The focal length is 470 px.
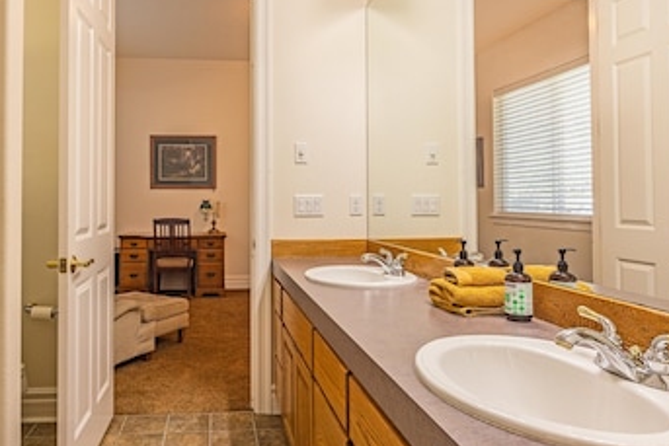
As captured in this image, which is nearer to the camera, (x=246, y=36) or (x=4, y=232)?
(x=4, y=232)

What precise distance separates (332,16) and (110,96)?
3.83 feet

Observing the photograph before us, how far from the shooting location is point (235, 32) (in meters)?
4.54

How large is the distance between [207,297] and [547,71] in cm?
440

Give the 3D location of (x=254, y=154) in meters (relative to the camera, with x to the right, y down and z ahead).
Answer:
(-0.42, -0.35, 2.26)

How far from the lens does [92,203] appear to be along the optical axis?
5.62ft

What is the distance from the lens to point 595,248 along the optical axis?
3.98 ft

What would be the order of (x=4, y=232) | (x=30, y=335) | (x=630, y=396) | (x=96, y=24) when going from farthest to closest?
(x=30, y=335) → (x=96, y=24) → (x=4, y=232) → (x=630, y=396)

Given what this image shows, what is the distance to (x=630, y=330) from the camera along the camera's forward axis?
1.06 meters

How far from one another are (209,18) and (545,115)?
3.68 meters

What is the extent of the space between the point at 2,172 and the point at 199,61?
4744 mm

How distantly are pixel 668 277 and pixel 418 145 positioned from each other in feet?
3.61

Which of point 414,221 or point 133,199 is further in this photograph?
point 133,199

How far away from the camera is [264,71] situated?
2.21 meters

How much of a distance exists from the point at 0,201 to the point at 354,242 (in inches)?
63.6

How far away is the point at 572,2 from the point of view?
121cm

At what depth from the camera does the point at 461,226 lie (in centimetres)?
179

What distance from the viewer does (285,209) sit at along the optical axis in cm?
231

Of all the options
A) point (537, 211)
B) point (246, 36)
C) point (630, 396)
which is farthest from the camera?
point (246, 36)

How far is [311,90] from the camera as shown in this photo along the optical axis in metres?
2.31

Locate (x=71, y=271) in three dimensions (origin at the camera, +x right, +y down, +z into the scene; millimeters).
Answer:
(-897, 163, 1461)

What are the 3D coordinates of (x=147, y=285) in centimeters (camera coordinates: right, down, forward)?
(-211, 68, 494)

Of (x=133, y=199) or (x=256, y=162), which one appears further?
(x=133, y=199)
